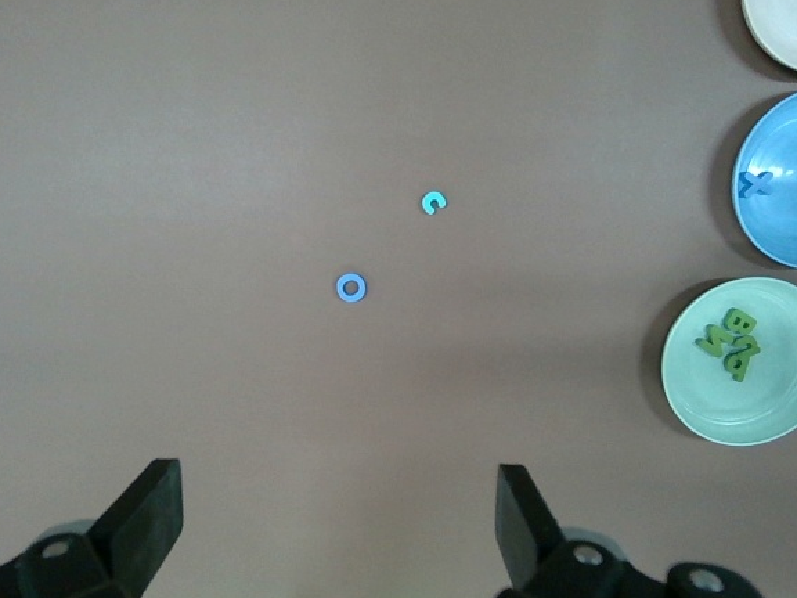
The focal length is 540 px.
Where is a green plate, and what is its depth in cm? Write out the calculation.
Location: (739, 395)
Endpoints: (736, 280), (736, 445)
Size in the image = 445 - 280 = 165 px
Physical size ≈ 19.5 cm
Distance = focal length * physical size / size in the image = 540 * 19.5 / 165 = 63.8 cm
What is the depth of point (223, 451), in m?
0.64
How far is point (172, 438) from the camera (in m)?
0.64
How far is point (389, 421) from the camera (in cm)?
63.8
